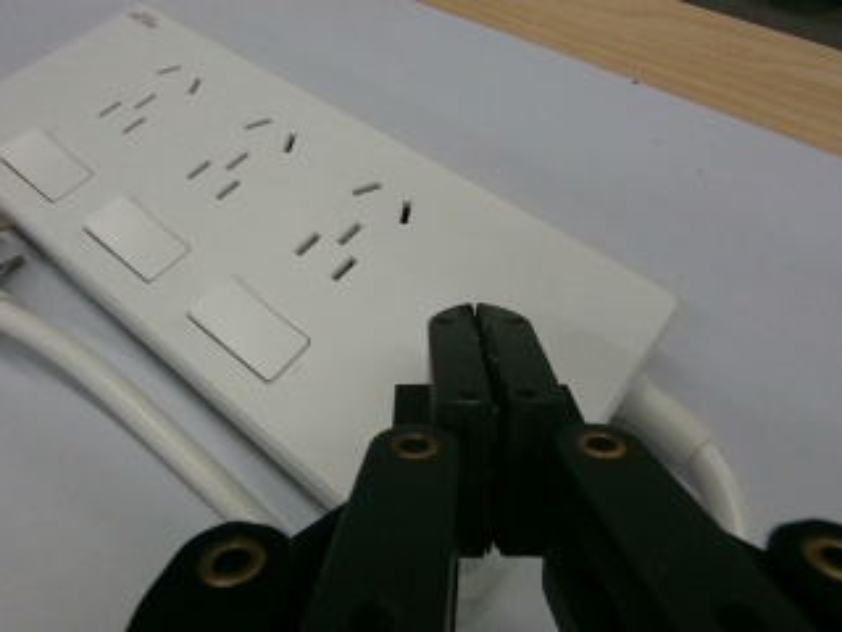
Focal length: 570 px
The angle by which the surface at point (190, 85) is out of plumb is 89°.
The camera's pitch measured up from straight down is 31°.
